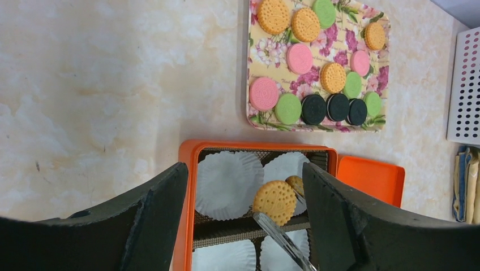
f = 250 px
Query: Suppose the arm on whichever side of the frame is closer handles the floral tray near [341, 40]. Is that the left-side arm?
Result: no
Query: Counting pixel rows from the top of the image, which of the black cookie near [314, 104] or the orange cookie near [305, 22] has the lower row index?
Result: the orange cookie
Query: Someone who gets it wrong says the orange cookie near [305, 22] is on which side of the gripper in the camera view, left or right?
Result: left
